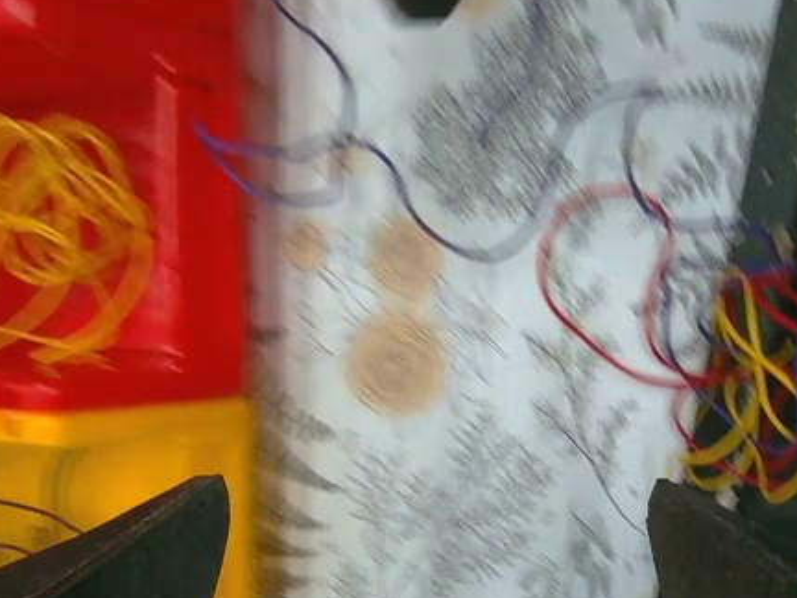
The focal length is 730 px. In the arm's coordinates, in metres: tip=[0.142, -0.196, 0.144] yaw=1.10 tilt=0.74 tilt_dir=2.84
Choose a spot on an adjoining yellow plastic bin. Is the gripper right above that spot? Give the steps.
Adjoining yellow plastic bin: pixel (83, 467)
Spot straight below the gripper: (495, 404)
Offset right in the image ≈ -0.175 m
Offset up in the image ≈ -0.033 m
Image right, in the arm's axes = (cos(yaw), sin(yaw)) = (cos(1.10), sin(1.10)) = (0.454, 0.891)
Image up, in the arm's axes = (-sin(yaw), cos(yaw)) = (-0.891, 0.454)
Move = offset right × image right + offset up × image up = -0.175 × (0.454, 0.891) + (-0.033) × (-0.891, 0.454) = (-0.050, -0.171) m
Goal = tip + move = (0.142, -0.196) + (-0.050, -0.171) = (0.092, -0.367) m
Distance to move = √((-0.050)² + (-0.171)²) = 0.178 m
Lined up (within 0.02 m)? 0.178 ≥ 0.02, so no
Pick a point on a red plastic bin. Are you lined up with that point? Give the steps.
Red plastic bin: pixel (178, 347)
Spot straight below the gripper: (495, 404)
Offset right in the image ≈ -0.104 m
Offset up in the image ≈ 0.022 m
Image right, in the arm's axes = (cos(yaw), sin(yaw)) = (cos(1.10), sin(1.10)) = (0.454, 0.891)
Image up, in the arm's axes = (-sin(yaw), cos(yaw)) = (-0.891, 0.454)
Move = offset right × image right + offset up × image up = -0.104 × (0.454, 0.891) + 0.022 × (-0.891, 0.454) = (-0.067, -0.083) m
Goal = tip + move = (0.142, -0.196) + (-0.067, -0.083) = (0.075, -0.279) m
Distance to move = √((-0.067)² + (-0.083)²) = 0.107 m
Lined up (within 0.02 m)? 0.107 ≥ 0.02, so no
